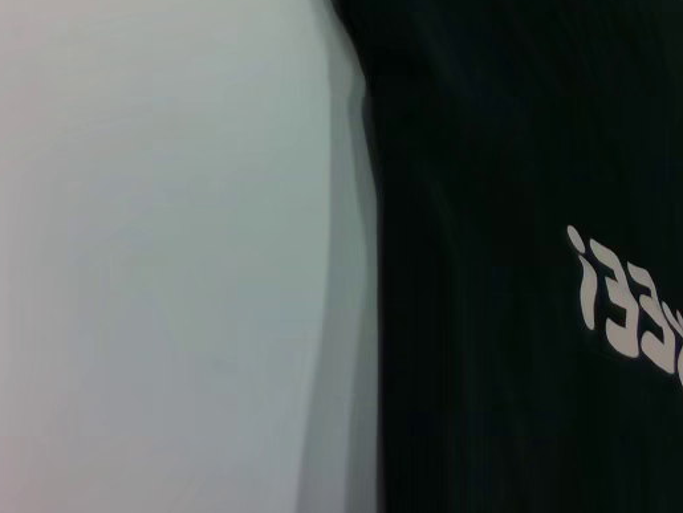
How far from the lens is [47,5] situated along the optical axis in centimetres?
17.3

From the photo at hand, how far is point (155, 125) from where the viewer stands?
188 mm

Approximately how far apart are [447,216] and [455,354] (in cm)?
4.7

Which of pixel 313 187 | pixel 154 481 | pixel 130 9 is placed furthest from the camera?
pixel 313 187

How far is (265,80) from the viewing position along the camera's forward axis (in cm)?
22.6

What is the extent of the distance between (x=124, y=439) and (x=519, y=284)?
178 mm

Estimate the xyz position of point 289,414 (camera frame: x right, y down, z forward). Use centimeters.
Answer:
(-1.2, 3.8, 19.3)

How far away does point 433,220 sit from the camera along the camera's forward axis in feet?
0.826

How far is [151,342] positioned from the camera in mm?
167

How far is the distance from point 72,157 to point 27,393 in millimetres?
50

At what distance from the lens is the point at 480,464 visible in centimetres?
23.6

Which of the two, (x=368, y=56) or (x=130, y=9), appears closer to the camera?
(x=130, y=9)

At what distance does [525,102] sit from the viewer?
0.367 metres

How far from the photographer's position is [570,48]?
445 millimetres

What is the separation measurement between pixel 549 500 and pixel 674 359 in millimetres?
173

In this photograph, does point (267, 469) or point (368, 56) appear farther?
point (368, 56)

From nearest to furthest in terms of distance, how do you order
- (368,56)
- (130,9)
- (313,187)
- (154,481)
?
(154,481) → (130,9) → (313,187) → (368,56)

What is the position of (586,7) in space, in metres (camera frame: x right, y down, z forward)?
(0.147, -0.150, 0.493)

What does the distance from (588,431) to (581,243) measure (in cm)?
9.3

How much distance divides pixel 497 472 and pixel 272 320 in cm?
9.3

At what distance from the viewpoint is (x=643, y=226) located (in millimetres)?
446

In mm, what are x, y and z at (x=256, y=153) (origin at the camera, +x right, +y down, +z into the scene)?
(-23, -28, 213)
